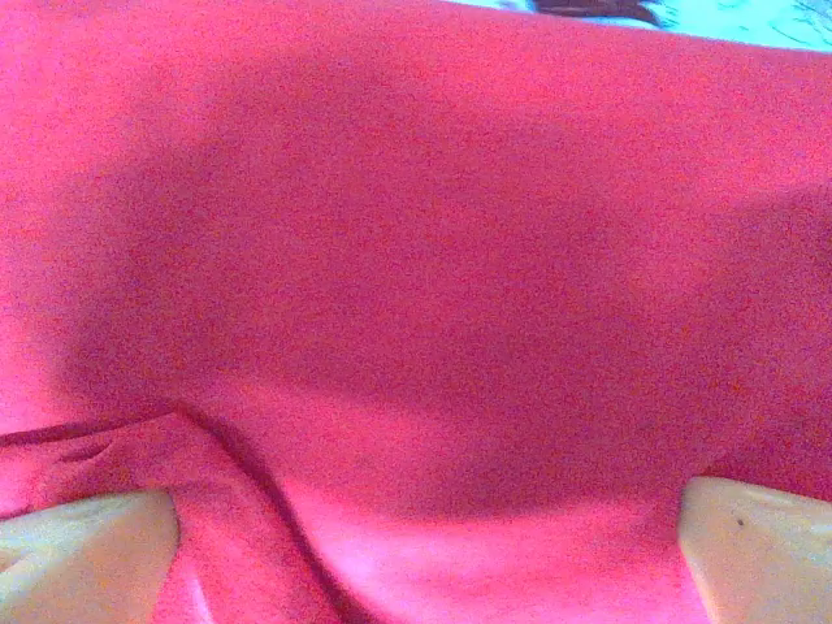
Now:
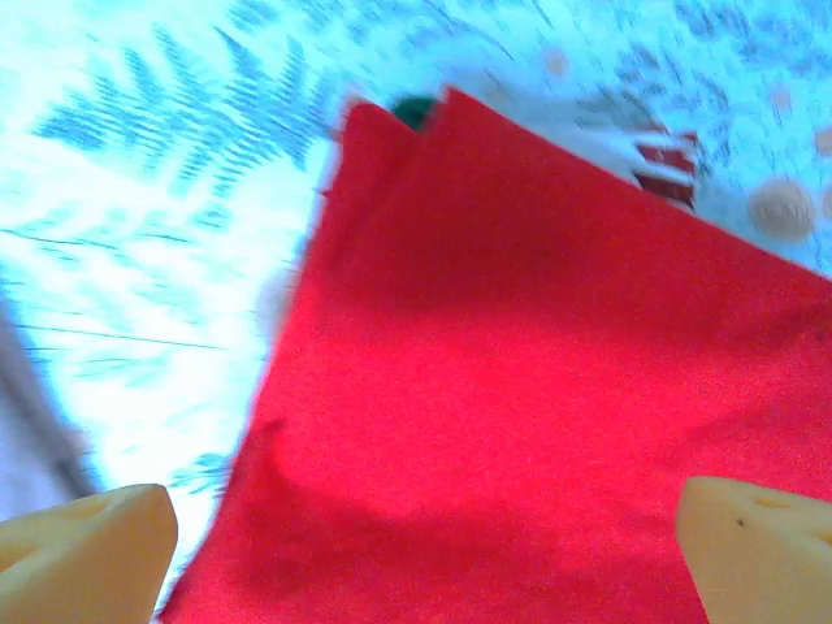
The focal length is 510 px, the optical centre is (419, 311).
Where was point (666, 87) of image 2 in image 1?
out of view
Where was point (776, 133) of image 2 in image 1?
out of view
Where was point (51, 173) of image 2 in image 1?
out of view
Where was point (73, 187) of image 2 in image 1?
out of view
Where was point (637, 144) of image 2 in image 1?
out of view
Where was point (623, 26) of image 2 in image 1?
out of view
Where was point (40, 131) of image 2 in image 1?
out of view
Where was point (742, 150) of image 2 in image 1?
out of view
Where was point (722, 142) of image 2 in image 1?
out of view
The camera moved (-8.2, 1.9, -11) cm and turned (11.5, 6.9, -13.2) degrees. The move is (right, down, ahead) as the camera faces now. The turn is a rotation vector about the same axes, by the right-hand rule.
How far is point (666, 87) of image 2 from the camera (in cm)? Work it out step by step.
In image 1: out of view, so can't triangulate
Depth by eye ≈ 29.5 cm
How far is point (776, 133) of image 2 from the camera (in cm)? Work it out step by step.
In image 1: out of view, so can't triangulate
Depth by eye ≈ 29.7 cm
